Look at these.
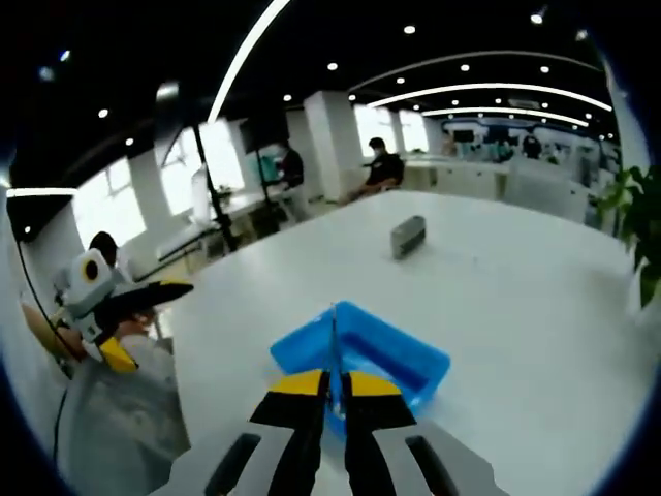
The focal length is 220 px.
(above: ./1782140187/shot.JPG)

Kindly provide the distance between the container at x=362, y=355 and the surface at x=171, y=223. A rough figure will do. 4169 millimetres
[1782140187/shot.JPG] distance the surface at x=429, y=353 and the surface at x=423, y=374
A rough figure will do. 35 millimetres
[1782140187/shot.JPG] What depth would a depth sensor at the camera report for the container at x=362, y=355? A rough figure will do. 265 millimetres
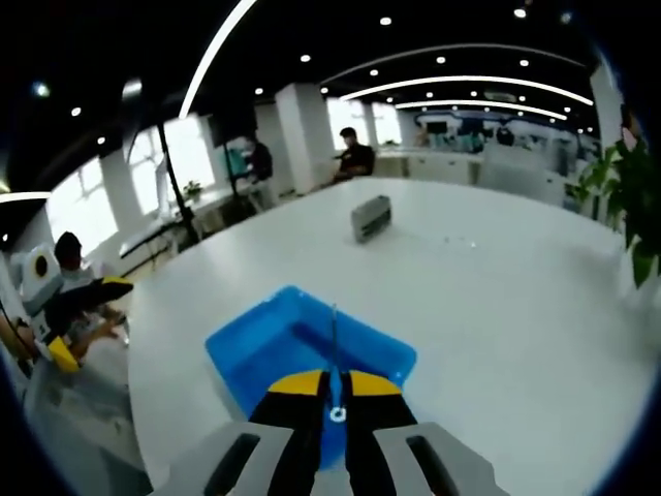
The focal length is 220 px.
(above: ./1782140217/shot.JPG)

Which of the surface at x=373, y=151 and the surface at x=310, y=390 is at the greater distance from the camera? the surface at x=373, y=151
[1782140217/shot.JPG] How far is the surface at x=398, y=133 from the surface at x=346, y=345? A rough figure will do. 6815 millimetres
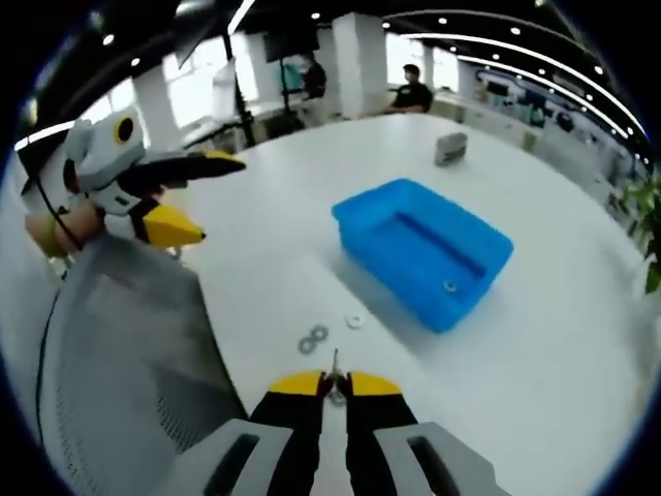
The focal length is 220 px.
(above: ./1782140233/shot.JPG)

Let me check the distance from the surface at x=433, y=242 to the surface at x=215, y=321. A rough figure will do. 269 millimetres
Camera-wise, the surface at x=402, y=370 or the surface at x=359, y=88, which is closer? the surface at x=402, y=370
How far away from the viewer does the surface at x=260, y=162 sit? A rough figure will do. 509 millimetres
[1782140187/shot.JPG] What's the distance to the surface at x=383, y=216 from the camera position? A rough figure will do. 765 millimetres
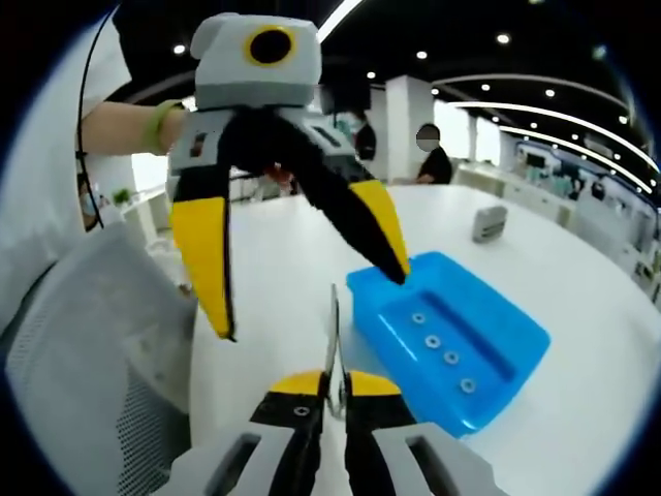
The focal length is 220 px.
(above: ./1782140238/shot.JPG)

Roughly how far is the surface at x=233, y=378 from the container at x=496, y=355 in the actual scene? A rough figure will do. 245 millimetres
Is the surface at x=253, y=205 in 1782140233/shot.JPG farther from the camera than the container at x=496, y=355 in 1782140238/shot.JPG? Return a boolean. true
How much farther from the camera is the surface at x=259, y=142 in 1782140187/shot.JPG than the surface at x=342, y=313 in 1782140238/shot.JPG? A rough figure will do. 1316 millimetres
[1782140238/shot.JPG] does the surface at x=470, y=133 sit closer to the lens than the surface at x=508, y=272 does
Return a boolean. false
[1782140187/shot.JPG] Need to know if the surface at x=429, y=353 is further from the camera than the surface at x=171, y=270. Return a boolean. false
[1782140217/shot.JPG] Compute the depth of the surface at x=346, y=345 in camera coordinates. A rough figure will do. 208 millimetres
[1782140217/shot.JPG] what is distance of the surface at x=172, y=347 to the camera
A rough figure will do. 251 millimetres
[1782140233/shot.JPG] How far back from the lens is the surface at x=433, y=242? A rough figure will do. 248 millimetres
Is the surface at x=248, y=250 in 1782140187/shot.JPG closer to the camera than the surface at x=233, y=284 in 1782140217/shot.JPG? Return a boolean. false
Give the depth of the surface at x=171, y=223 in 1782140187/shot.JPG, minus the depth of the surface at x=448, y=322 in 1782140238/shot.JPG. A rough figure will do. 2900 millimetres
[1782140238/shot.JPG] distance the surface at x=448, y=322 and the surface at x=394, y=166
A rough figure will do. 4189 millimetres
